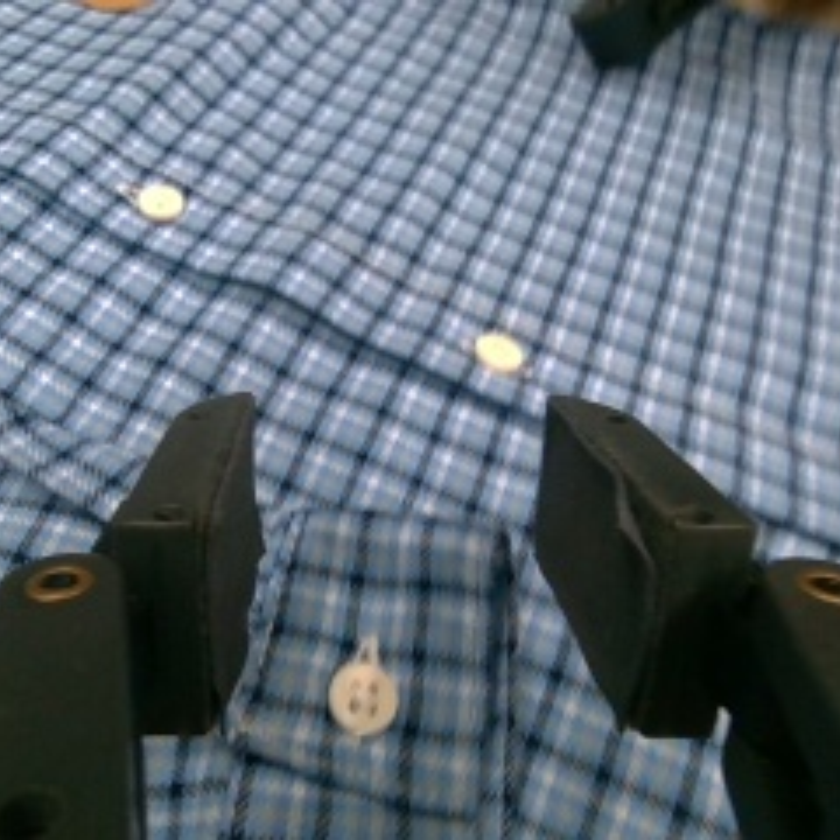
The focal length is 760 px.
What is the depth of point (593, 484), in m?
0.085
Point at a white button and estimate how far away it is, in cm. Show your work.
Position in the image: (358, 694)
Endpoints: (364, 638), (364, 736)
Apparent size = 736 - 638 = 98 px
Actual size: about 1.5 cm
Distance from the camera = focal length * actual size / apparent size = 760 * 1.5 / 98 = 11.6 cm
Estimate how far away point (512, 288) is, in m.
0.168
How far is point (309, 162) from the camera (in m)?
0.186
